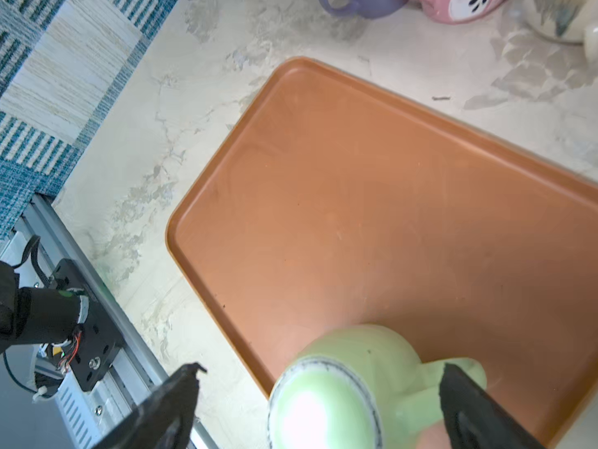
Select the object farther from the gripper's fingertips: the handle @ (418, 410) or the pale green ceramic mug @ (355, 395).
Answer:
handle
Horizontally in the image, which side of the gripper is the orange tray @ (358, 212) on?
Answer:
right
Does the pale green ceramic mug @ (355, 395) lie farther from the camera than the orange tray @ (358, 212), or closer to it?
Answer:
closer
